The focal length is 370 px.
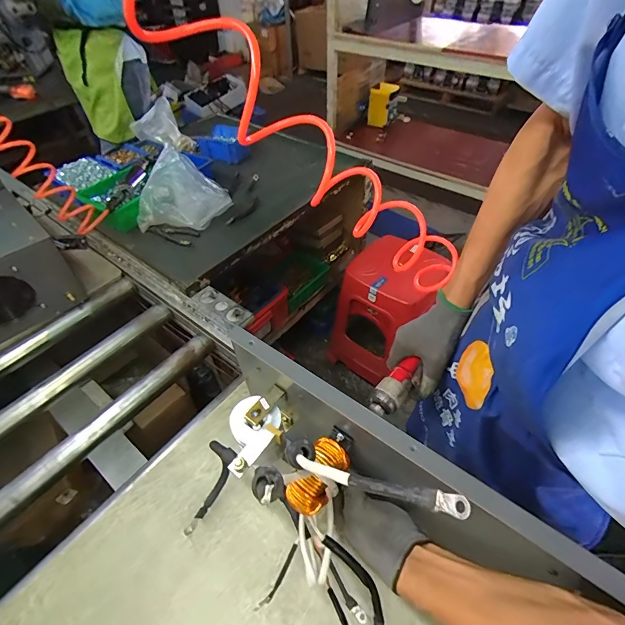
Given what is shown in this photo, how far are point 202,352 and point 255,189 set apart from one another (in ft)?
1.979

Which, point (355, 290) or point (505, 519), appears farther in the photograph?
point (355, 290)

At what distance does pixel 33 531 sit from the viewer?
0.920m

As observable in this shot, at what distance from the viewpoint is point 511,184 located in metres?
0.443

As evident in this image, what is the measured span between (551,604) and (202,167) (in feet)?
3.845

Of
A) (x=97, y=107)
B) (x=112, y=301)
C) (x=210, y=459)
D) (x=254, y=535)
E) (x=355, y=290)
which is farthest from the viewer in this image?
(x=97, y=107)

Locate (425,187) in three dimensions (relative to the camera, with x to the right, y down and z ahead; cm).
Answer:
(63.0, -69.7, 207.4)

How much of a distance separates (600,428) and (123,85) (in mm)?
2170

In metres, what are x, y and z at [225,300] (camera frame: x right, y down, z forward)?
(-0.198, -0.026, 0.848)

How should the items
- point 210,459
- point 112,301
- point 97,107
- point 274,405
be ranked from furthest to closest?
point 97,107 → point 112,301 → point 210,459 → point 274,405

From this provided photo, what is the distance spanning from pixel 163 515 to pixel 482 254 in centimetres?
58.4

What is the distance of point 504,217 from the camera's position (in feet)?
1.506

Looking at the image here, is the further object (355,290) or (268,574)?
(355,290)

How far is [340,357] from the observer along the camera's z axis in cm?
151.7

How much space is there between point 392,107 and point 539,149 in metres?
2.123

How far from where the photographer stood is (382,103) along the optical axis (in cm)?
226.4

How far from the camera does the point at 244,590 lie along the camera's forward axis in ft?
1.587

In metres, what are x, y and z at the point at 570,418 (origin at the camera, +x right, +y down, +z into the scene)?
(0.189, 0.077, 0.271)

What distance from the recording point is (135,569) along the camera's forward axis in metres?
0.509

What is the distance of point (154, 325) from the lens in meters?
0.845

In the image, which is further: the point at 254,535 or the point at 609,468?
the point at 254,535

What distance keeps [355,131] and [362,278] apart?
133.3 cm

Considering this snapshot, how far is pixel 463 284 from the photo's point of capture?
0.502 meters
